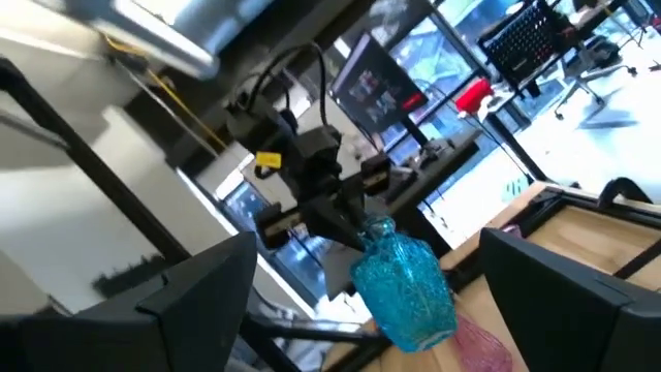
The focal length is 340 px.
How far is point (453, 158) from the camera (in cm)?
115.1
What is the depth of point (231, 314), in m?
0.09
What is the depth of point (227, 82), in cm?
359.4
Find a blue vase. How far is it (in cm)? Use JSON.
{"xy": [398, 278], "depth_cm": 30.7}
